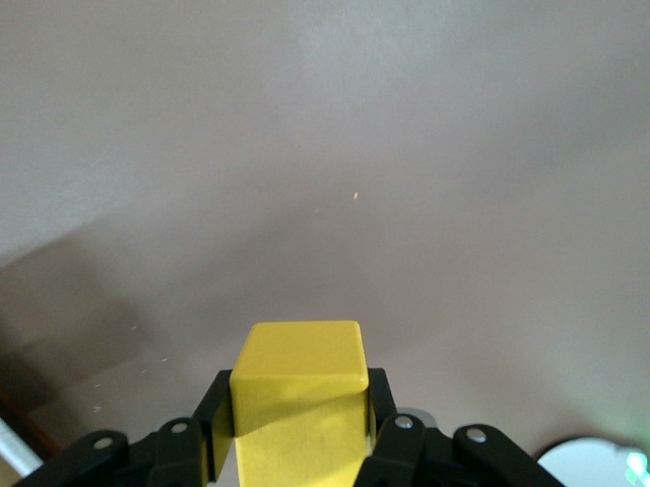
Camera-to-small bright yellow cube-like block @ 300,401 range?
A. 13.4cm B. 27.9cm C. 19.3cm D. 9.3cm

A. 13.4cm

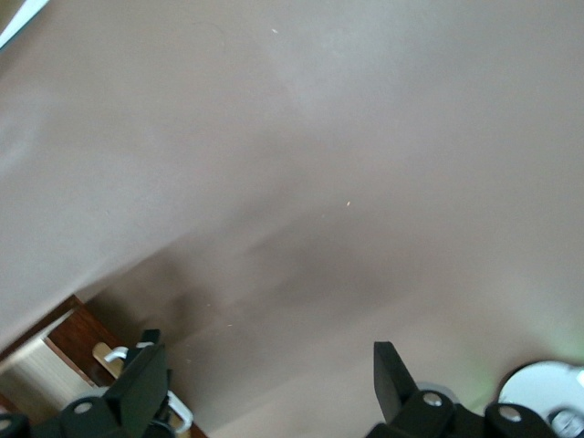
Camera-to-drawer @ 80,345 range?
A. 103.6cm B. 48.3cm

B. 48.3cm

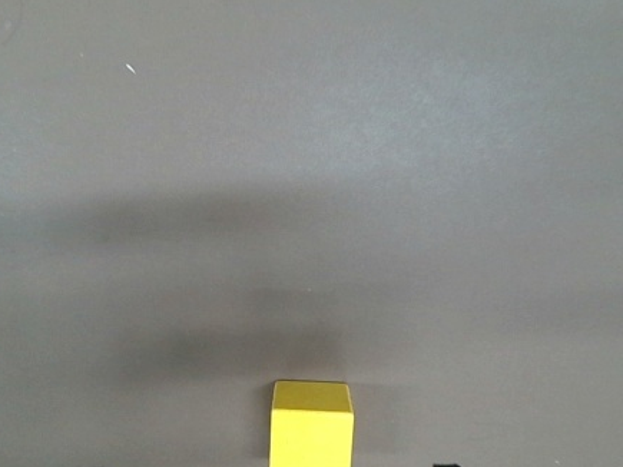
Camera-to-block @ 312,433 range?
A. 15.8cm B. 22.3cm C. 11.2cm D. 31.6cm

D. 31.6cm

